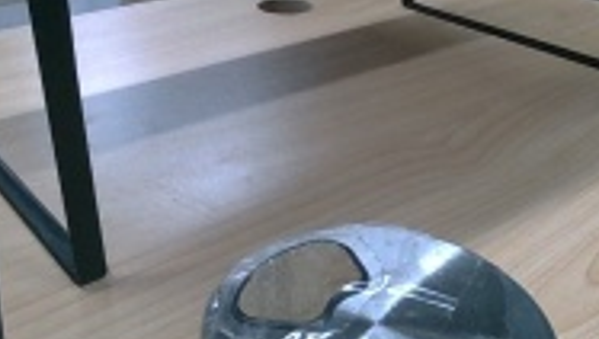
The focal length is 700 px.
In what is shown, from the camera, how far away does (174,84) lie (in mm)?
520

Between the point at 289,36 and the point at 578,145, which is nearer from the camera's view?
the point at 578,145

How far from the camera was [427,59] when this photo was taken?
0.58m

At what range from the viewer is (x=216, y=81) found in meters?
0.53

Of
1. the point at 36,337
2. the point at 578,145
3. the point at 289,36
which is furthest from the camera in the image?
the point at 289,36

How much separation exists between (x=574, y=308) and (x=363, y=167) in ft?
0.49

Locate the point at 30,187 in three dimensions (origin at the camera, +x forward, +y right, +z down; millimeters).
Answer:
(376, -149, 10)

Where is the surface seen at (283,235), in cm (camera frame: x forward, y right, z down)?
(34.8, -0.8, 3.3)

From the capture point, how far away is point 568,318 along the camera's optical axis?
30.3cm

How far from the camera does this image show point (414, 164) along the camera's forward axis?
0.42 m

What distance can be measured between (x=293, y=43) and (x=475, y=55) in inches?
6.08

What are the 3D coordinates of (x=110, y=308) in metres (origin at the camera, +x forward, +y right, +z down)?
(0.289, -0.080, 0.059)

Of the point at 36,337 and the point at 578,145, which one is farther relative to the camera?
the point at 578,145

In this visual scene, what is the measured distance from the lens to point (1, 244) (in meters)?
0.33

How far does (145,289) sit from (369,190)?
5.71 inches

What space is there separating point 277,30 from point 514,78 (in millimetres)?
214

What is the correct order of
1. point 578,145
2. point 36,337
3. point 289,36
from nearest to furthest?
1. point 36,337
2. point 578,145
3. point 289,36

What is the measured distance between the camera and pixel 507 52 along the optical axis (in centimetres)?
60.4

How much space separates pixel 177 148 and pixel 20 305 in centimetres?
16.2

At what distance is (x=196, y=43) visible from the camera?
605mm

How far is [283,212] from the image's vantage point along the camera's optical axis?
1.201 ft

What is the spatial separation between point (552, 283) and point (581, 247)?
3.8 cm
